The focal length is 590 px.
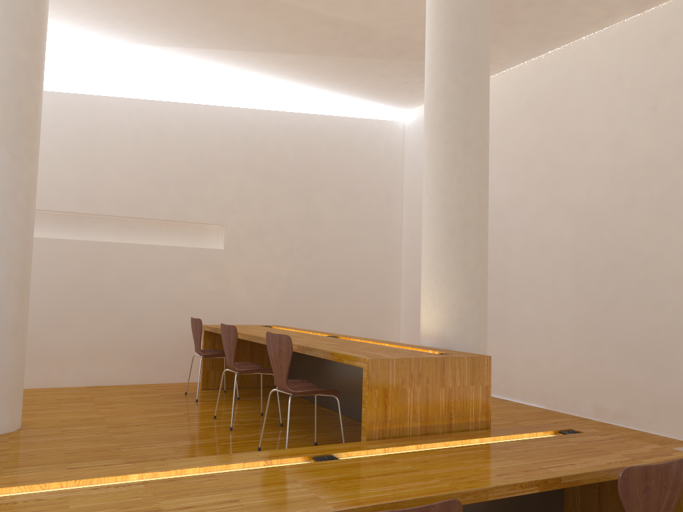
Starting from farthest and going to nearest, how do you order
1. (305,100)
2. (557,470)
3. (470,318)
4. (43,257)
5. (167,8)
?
(305,100) > (43,257) > (167,8) > (470,318) > (557,470)

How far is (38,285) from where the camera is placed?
17.9 ft

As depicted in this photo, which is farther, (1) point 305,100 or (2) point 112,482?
(1) point 305,100

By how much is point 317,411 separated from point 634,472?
2.90 m

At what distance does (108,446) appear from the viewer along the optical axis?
11.3 ft

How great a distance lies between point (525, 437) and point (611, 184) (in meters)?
2.49

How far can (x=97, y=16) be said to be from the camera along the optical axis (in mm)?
5040

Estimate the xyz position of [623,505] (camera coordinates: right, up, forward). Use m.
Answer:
(1.01, -0.89, 2.11)

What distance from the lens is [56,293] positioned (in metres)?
5.51

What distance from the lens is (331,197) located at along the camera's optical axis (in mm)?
6871

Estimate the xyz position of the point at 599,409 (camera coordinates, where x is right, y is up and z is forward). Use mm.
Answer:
(2012, -1200, 4616)

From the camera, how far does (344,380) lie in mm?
4568

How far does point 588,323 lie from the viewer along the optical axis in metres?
4.75

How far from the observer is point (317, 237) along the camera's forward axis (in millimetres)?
6764

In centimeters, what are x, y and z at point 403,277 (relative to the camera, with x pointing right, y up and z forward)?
(76, -26, 720)

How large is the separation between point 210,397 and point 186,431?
52.5 inches

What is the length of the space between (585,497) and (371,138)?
194 inches

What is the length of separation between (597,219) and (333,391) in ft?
9.07

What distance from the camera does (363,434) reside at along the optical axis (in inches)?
111

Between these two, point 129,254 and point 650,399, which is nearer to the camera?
point 650,399

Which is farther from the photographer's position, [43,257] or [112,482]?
[43,257]

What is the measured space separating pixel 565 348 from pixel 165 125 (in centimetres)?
437

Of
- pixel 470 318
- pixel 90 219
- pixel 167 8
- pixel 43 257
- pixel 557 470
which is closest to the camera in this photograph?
pixel 557 470
